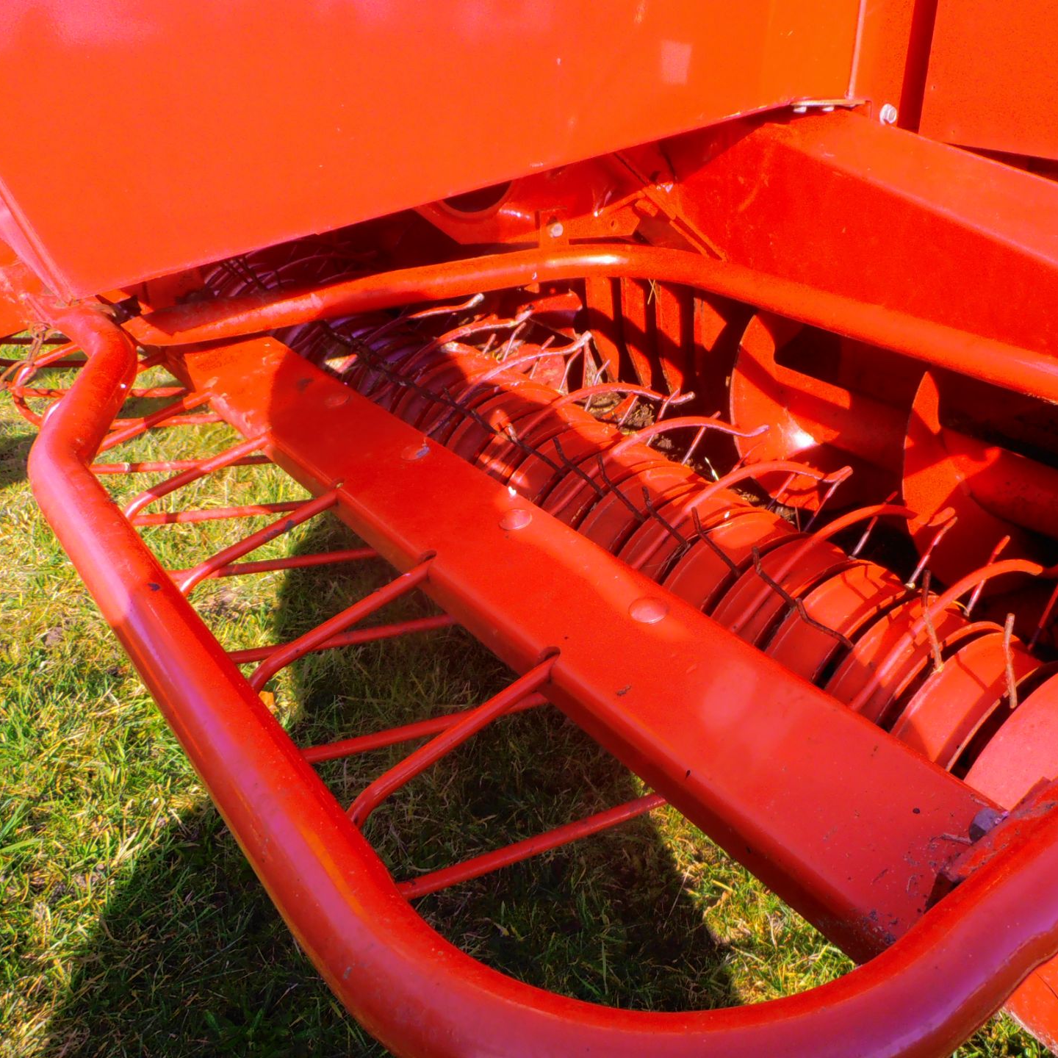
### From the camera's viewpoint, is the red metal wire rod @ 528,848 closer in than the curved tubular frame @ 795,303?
Yep

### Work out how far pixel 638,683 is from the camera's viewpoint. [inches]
Around 45.1 inches

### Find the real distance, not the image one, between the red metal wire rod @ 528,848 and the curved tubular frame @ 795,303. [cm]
Around 77.1 centimetres

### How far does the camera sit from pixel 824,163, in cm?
Around 149.9 centimetres

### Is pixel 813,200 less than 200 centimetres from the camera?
Yep

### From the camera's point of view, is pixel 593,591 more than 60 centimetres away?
Yep

